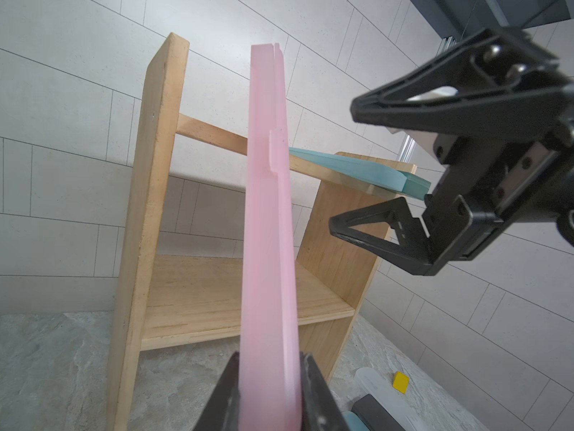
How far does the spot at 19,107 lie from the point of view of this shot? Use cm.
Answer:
39.4 cm
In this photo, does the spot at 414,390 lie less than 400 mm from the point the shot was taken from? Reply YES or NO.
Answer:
NO
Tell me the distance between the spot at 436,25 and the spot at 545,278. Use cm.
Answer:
73.7 cm
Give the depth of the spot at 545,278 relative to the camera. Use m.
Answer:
0.611 m
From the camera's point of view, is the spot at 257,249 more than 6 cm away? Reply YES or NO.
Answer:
YES
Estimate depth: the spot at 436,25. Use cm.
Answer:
80.4 cm
